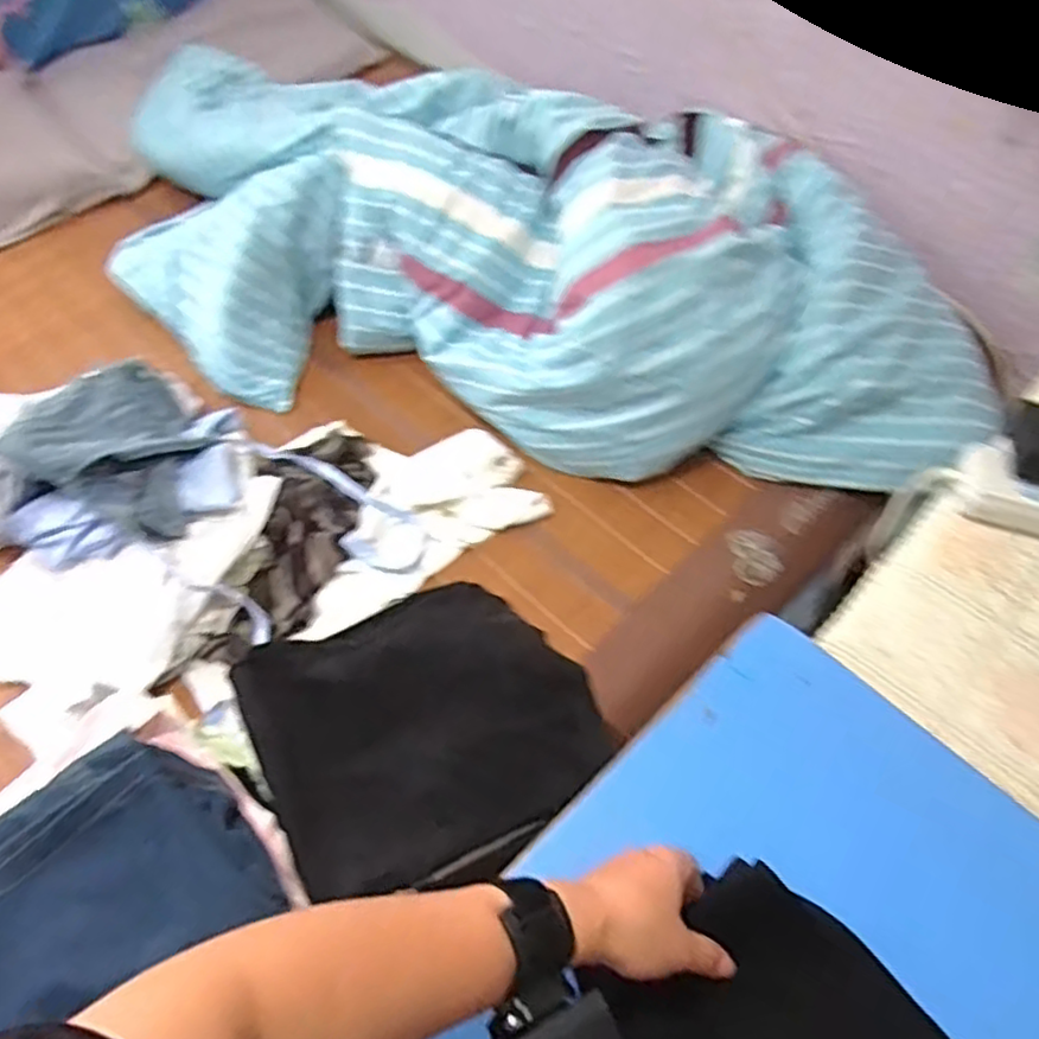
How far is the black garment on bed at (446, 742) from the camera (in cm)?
72.5
